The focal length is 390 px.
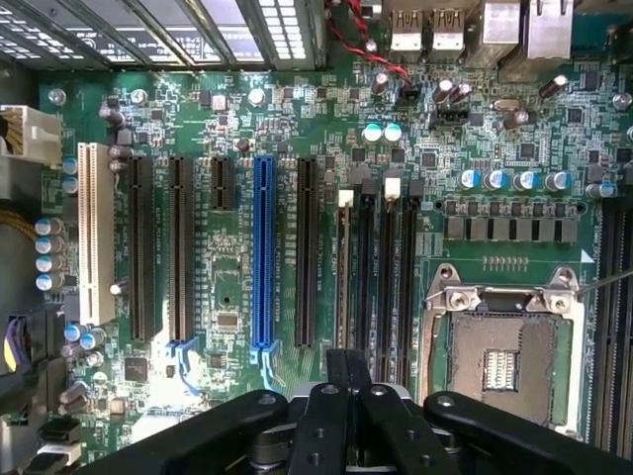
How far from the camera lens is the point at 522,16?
0.156 metres

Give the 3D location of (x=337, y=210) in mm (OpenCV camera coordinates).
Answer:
(11, -15, 188)

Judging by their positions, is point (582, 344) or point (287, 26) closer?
point (287, 26)

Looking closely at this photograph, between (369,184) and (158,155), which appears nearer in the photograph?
(369,184)

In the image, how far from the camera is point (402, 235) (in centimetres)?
18.6

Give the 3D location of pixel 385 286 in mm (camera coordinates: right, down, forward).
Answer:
(33, 21, 188)

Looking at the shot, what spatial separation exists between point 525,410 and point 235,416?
6.26 inches

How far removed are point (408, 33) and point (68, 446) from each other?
260 mm

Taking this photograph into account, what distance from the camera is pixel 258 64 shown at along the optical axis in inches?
7.18

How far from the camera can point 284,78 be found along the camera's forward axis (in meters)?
0.188

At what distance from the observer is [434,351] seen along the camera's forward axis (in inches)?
7.45

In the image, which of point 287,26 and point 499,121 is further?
point 499,121

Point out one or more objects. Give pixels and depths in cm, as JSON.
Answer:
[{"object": "open socket", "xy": [508, 350], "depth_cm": 18.7}]

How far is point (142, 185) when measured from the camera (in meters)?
0.189

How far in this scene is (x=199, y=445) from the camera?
0.273ft

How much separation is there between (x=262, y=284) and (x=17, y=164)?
13.3 centimetres

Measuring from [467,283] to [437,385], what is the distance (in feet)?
0.172

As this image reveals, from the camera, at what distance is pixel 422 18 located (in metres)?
0.170
